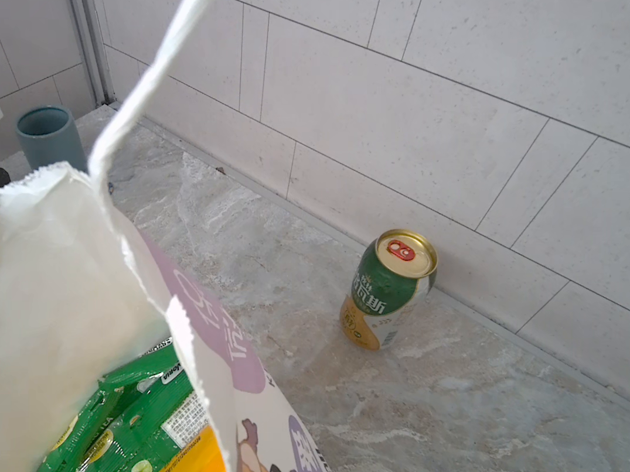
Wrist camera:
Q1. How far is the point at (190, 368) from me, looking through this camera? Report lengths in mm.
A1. That's 94 millimetres.

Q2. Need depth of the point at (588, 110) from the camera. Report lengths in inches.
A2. Depth: 15.1 inches.

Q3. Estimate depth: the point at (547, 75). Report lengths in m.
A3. Looks like 0.385 metres.

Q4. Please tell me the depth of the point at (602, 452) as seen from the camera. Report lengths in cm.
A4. Roughly 41.1 centimetres.

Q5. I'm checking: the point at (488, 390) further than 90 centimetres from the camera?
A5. No.

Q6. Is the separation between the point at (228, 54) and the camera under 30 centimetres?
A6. No.

